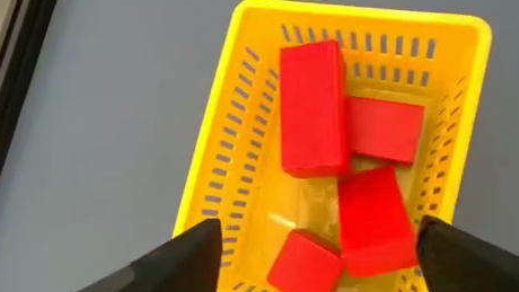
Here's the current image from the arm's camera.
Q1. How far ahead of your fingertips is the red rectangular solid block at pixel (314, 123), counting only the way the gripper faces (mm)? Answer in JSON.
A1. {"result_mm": 72}

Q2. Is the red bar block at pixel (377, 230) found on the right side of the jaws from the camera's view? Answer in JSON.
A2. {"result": true}

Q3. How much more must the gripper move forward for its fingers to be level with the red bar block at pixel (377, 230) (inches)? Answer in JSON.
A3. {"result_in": 2.1}

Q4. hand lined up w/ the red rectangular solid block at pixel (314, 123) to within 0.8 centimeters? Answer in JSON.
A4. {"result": false}

